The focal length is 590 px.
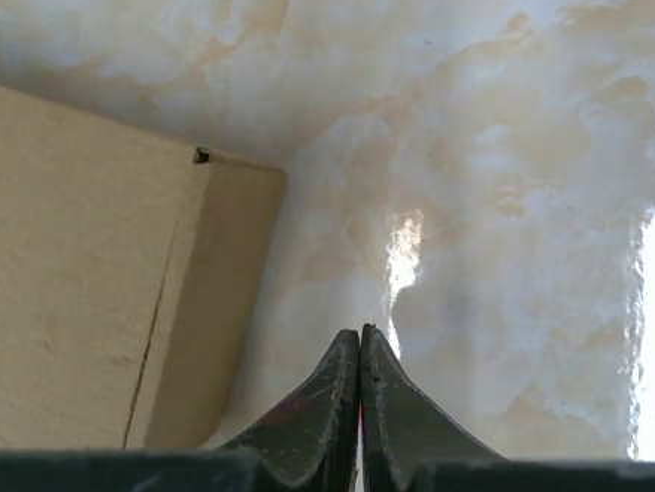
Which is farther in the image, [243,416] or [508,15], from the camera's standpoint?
[243,416]

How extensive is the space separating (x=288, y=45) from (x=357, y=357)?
111 millimetres

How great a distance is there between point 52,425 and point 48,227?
0.052 metres

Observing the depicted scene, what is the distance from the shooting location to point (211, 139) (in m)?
0.198

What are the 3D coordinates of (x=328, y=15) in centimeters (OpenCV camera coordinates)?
(0.1, -7.2, 18.4)

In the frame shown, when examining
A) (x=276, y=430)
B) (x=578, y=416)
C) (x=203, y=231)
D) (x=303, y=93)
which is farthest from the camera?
(x=303, y=93)

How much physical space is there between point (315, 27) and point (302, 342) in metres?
0.100

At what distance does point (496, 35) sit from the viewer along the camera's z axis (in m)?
0.169

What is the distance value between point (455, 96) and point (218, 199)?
3.05 inches

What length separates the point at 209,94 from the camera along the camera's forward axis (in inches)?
7.77

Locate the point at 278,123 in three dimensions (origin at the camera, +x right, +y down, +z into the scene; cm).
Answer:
(-1.5, -3.9, 19.1)

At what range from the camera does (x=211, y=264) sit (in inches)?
6.12

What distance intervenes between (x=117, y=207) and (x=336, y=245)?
6.7 centimetres

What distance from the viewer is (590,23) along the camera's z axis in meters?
0.161

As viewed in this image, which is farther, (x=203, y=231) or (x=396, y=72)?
(x=396, y=72)

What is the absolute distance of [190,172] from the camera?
14.2 centimetres

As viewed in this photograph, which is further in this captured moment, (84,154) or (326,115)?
(326,115)

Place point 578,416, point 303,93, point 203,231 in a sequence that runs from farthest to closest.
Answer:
point 303,93, point 578,416, point 203,231

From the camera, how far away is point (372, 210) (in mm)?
183

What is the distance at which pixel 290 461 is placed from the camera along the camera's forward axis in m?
0.070

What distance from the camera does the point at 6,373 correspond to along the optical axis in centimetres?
16.1

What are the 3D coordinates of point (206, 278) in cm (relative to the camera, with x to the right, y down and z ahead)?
(-3.1, 0.8, 15.5)

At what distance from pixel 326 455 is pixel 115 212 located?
0.098m
